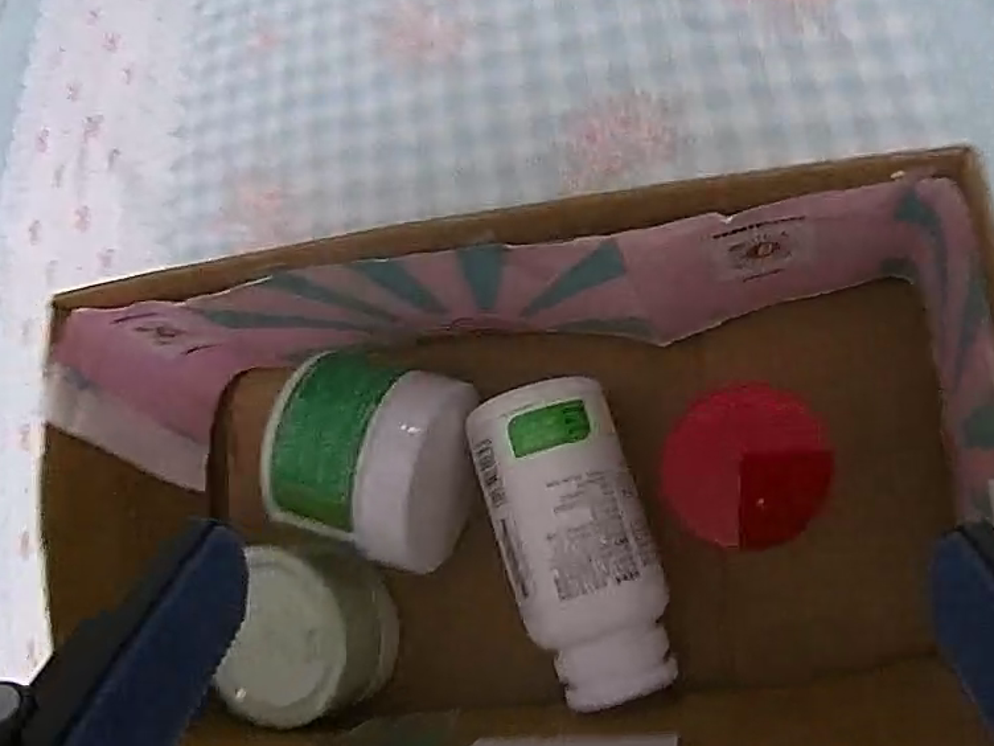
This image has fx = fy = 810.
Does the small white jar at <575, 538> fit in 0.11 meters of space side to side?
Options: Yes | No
Yes
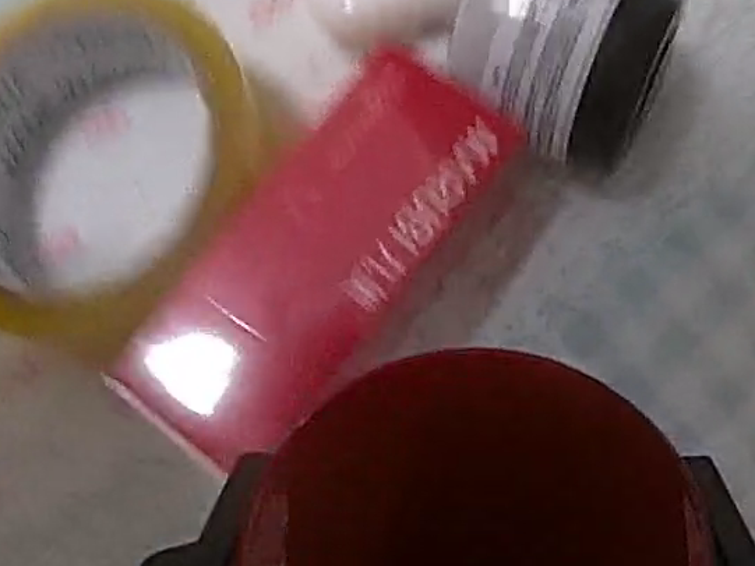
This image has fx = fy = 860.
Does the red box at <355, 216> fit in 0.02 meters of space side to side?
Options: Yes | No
No
